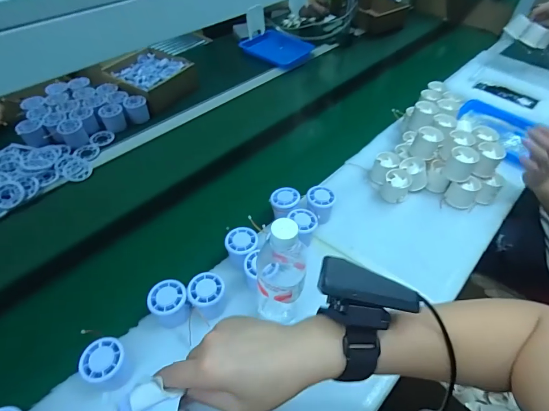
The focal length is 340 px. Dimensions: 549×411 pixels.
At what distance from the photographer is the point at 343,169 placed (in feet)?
2.581

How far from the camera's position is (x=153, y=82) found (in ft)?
3.105

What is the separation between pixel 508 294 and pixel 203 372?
0.998m

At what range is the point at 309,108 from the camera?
1.350m

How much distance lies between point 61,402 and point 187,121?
0.743 metres

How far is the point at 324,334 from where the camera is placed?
9.53 inches

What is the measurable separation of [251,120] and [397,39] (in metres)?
0.753

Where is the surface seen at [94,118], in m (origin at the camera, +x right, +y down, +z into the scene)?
(-0.465, -0.224, 0.872)

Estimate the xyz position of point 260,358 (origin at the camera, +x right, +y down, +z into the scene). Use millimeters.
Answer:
(-10, 105, 233)

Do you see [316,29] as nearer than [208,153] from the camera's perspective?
No

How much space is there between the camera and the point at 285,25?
133.0 centimetres

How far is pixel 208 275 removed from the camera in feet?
1.770

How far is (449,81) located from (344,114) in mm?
478

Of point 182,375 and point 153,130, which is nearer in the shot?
point 182,375

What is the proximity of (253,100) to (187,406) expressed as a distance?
1020 millimetres

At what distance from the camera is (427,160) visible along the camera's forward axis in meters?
0.716

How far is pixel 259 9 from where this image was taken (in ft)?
1.240

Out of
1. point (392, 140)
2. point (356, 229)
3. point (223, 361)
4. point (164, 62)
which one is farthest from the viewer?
point (164, 62)

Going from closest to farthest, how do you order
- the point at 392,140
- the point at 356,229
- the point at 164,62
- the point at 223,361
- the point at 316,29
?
the point at 223,361 → the point at 356,229 → the point at 392,140 → the point at 164,62 → the point at 316,29

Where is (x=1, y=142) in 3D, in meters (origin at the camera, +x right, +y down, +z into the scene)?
(-0.696, -0.161, 0.863)

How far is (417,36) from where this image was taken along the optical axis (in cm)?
141.0

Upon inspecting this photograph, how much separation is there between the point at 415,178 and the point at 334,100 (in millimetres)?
784

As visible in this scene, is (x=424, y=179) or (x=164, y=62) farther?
(x=164, y=62)
